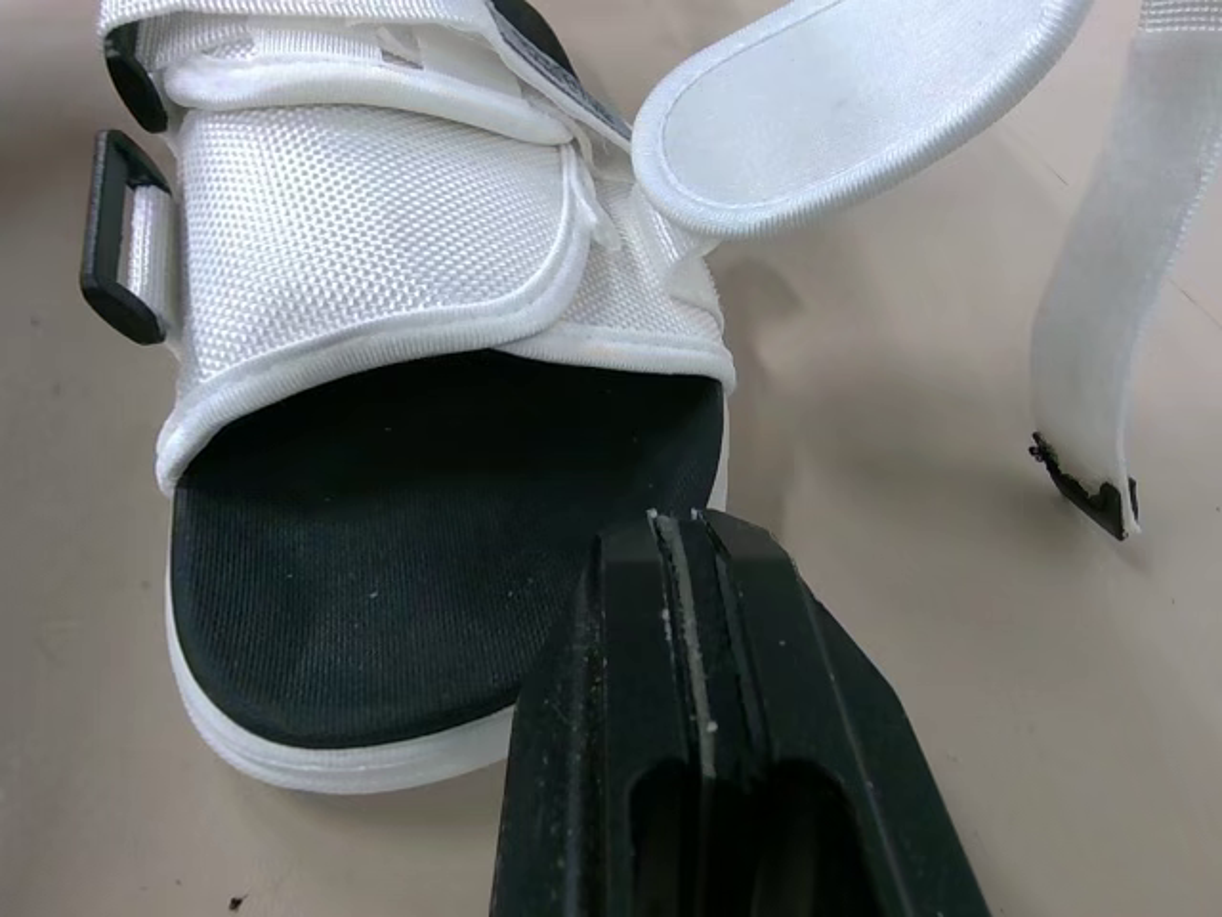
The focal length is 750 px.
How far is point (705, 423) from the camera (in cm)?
12.7
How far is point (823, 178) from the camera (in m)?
0.114
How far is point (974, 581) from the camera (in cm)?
13.3
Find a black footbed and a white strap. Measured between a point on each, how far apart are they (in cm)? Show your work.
Black footbed: at (384, 533), depth ≈ 10.6 cm
White strap: at (1159, 157), depth ≈ 9.9 cm
Offset across the image ≈ 11.7 cm
Depth offset = 10.6 - 9.9 = 0.7 cm
Straight-line distance = sqrt(offset across the image^2 + depth offset^2) = sqrt(11.7^2 + 0.7^2) = 11.7 cm
